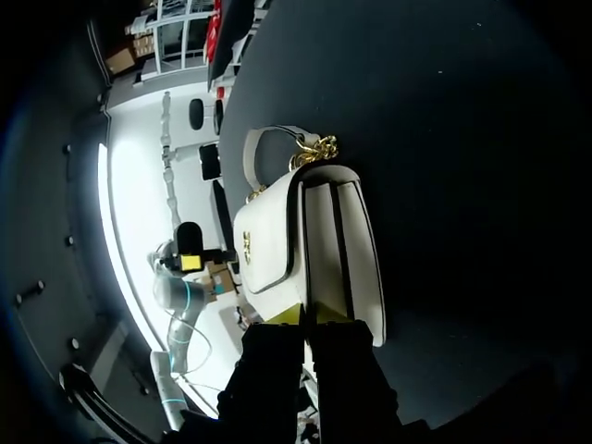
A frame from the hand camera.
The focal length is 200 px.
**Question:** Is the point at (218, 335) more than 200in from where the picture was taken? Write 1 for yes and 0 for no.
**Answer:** 0

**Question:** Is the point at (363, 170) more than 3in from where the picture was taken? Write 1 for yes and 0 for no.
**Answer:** 1

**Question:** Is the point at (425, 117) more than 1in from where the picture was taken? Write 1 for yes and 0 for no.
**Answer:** 1

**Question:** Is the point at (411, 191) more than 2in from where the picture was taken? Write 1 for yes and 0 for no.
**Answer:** 1

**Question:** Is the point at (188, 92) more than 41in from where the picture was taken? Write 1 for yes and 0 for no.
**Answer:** 1

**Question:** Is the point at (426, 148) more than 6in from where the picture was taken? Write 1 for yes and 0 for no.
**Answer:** 0

